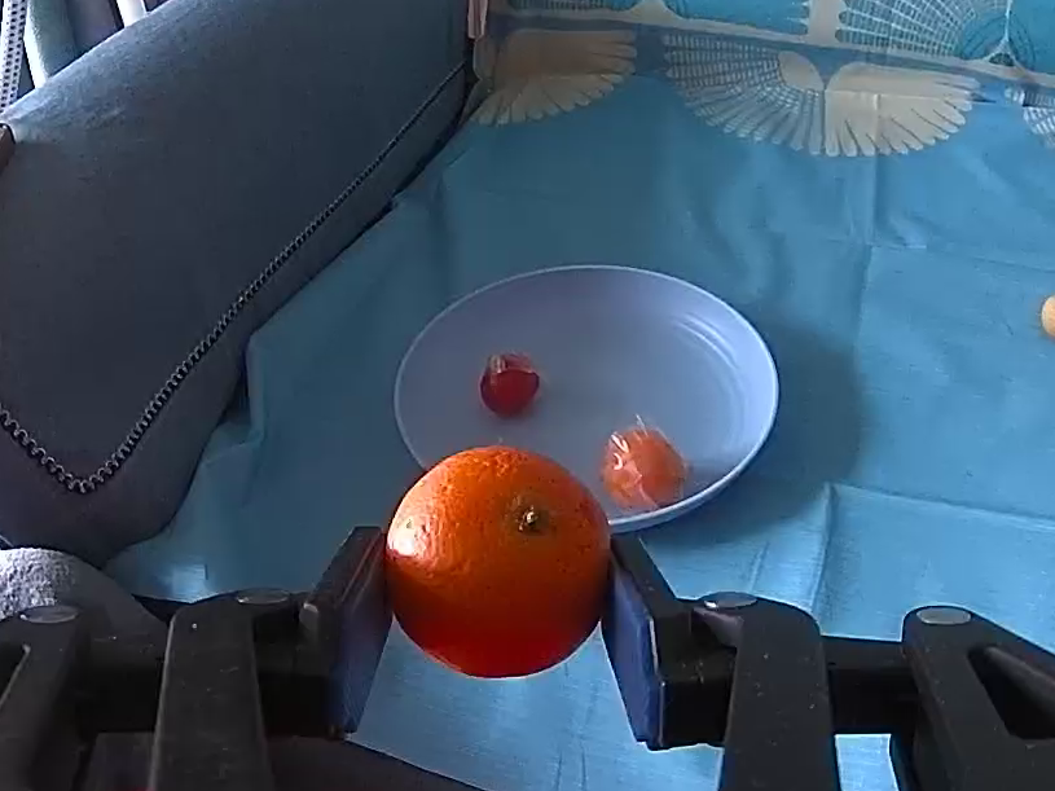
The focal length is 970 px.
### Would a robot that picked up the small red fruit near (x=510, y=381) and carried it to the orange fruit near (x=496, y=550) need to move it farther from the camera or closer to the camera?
closer

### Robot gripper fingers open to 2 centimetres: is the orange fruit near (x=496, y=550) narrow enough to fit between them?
no

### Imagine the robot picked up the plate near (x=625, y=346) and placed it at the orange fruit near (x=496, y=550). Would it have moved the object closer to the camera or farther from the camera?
closer

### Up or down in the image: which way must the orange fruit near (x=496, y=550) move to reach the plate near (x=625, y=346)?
up

